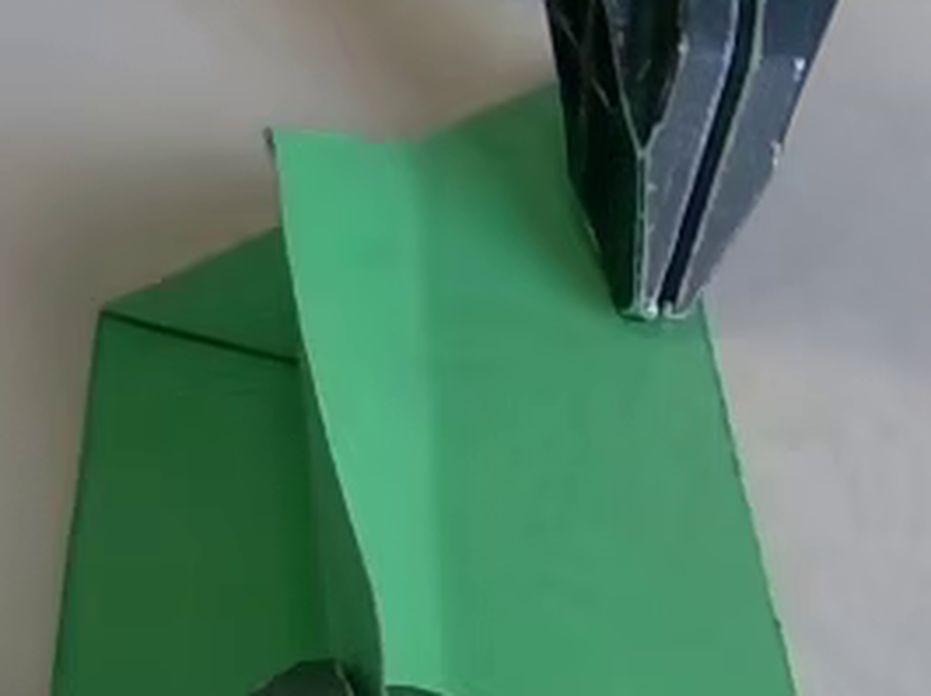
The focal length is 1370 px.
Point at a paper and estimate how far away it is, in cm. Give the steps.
Position in the image: (449, 477)
Opposite edges: (72, 562), (774, 617)
Size in pixels = √((774 - 72)² + (617 - 562)²) = 704 px
Real size ≈ 7.0 cm
Distance = focal length × real size / size in pixels = 1370 × 7.0 / 704 = 13.6 cm
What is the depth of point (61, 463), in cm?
13.4
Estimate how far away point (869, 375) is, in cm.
16.1
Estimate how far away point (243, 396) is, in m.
0.140
